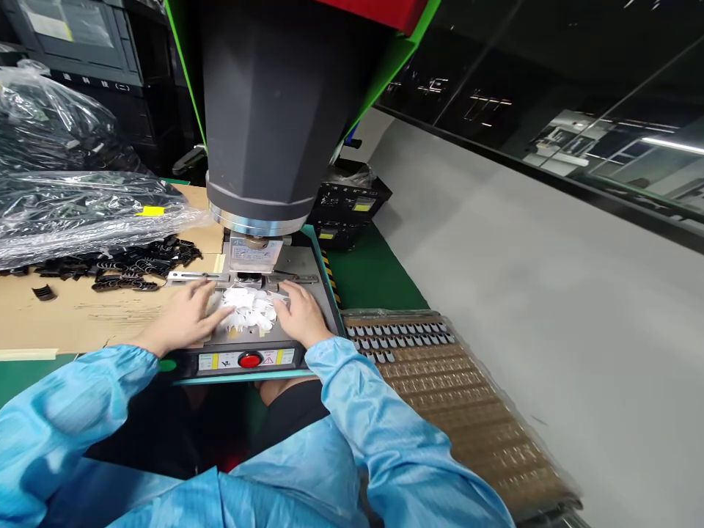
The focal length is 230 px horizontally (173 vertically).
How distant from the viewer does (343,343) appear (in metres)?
0.406

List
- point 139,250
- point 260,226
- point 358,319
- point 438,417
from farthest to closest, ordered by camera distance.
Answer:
1. point 438,417
2. point 358,319
3. point 139,250
4. point 260,226

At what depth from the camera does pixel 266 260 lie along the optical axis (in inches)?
15.42

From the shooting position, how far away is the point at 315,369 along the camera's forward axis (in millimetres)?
382

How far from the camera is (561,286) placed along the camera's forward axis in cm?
200.8

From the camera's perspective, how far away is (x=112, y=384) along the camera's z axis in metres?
0.219

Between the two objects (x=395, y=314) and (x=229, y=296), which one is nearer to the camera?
(x=229, y=296)

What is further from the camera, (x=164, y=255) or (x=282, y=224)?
(x=164, y=255)

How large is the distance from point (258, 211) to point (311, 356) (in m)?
0.320

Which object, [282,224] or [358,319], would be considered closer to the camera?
[282,224]

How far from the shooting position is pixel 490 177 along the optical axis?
1742 millimetres

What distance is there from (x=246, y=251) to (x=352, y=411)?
35.2cm

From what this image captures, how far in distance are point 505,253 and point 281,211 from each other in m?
1.827

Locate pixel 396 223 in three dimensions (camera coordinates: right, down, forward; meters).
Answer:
(0.410, -0.542, 2.463)

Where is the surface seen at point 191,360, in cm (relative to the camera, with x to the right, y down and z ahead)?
(-28.3, 23.1, 36.7)

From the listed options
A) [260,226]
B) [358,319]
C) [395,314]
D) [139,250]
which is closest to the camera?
[260,226]

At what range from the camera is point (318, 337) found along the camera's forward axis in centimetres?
40.8

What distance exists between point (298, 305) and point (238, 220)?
229 millimetres

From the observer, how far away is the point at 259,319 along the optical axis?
1.453ft

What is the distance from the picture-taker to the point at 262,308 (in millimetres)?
464

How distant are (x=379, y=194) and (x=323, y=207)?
40.0cm

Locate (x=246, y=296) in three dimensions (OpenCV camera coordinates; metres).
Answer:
(-0.221, 0.091, 0.456)

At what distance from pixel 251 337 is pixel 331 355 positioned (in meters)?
0.162
